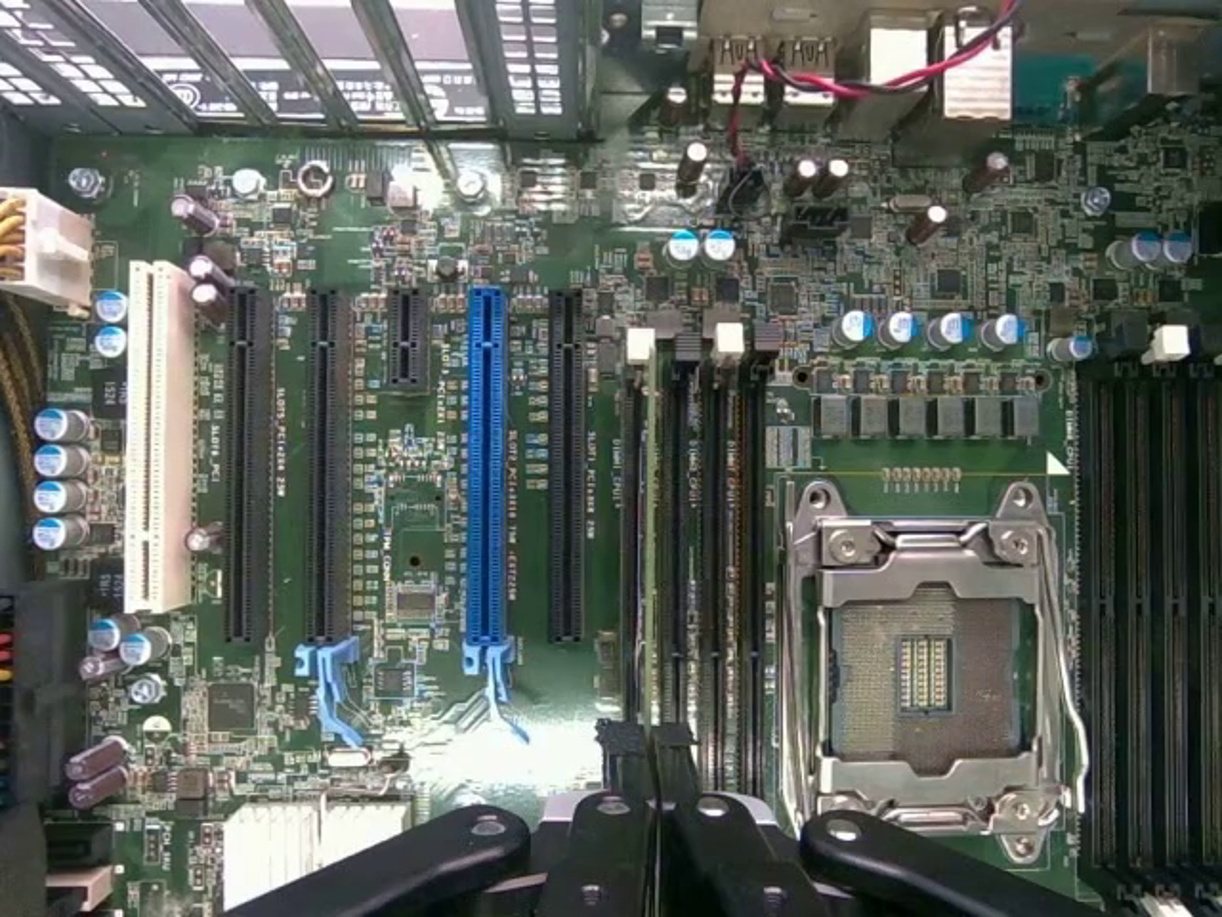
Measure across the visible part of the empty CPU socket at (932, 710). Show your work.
True span ≈ 7.9 cm
Edges: (930, 817), (936, 518)
Span in the image = √((936 − 930)² + (817 − 518)²) = 299 px
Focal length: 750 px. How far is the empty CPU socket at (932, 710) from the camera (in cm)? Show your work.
Distance = focal length × true span ÷ span in the image = 750 × 7.9 ÷ 299 = 19.8 cm
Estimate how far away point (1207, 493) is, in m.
0.204
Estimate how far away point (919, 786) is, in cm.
19.7
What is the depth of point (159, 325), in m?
0.183
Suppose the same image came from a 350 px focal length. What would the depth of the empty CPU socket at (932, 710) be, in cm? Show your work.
Distance = focal length × true span ÷ span in the image = 350 × 7.9 ÷ 299 = 9.2 cm
